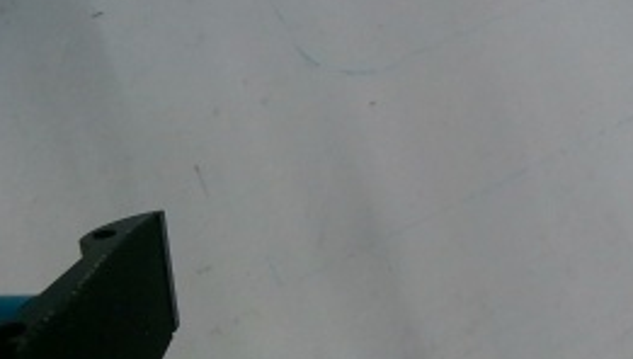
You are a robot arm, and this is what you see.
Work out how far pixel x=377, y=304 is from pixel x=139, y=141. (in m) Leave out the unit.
0.129
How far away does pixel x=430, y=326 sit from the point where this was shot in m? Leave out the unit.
0.233
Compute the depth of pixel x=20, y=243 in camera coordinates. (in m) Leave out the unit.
0.238
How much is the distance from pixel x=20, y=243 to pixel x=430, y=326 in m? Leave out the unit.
0.184
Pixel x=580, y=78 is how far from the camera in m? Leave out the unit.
0.248
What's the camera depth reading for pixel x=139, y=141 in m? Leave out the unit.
0.243
